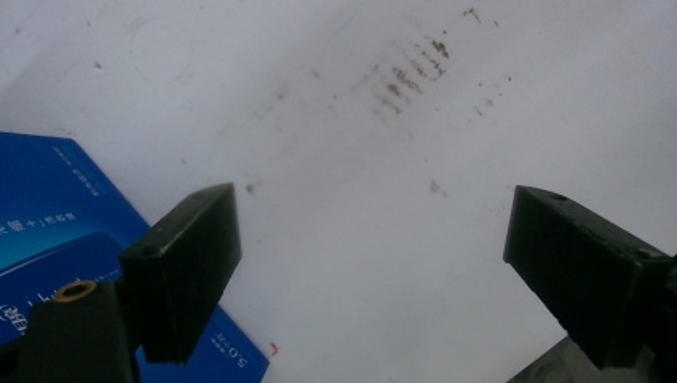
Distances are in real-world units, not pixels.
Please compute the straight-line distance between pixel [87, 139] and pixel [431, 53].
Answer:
About 283 mm.
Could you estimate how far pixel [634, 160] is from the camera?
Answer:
About 258 mm.
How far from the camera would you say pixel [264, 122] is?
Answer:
About 272 mm.
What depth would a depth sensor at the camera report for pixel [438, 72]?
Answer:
About 260 mm.
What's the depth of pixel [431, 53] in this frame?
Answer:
About 259 mm.
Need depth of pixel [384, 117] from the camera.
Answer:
About 266 mm.
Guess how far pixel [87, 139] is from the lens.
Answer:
About 282 mm.
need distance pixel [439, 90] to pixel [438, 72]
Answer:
About 13 mm.
